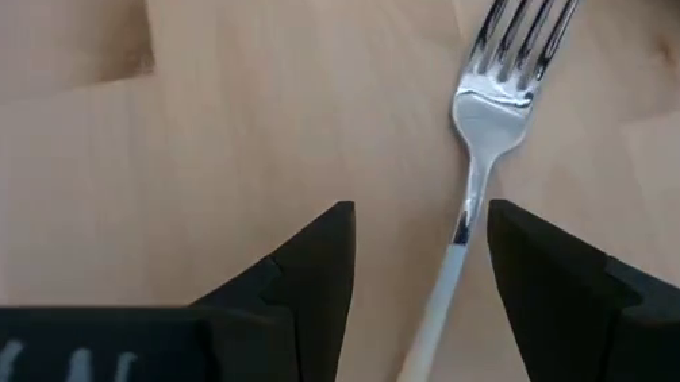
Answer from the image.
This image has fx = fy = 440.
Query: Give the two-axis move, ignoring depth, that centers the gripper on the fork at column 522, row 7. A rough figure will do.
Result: 41 millimetres to the right, 46 millimetres up
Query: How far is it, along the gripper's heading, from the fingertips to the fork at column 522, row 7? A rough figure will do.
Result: 68 millimetres
